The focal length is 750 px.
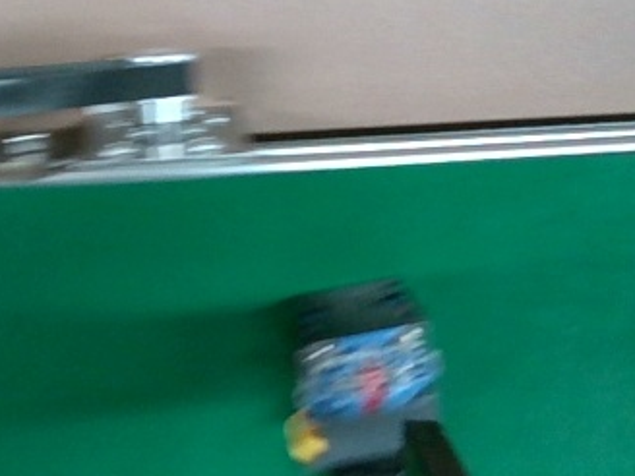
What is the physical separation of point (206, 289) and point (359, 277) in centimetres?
4.4

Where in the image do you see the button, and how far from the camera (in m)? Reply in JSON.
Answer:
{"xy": [366, 386], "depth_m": 0.218}

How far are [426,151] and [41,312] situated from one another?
4.66 inches

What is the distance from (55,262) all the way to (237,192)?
2.14 inches

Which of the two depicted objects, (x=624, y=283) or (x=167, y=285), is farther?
(x=624, y=283)

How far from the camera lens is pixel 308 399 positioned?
219 millimetres

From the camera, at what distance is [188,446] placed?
233 millimetres

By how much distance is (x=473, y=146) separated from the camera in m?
0.217

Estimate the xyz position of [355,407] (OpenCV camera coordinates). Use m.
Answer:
(0.010, 0.047, 0.221)

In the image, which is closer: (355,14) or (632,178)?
(632,178)

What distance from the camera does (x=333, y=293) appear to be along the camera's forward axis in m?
0.223

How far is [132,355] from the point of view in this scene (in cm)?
22.0

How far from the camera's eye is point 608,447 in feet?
0.852

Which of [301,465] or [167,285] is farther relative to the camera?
[301,465]

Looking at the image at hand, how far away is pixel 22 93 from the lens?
0.668 feet

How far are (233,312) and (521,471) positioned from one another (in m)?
0.110

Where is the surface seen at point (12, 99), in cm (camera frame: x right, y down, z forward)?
(-8.6, -3.9, 20.2)

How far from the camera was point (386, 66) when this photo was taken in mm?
271
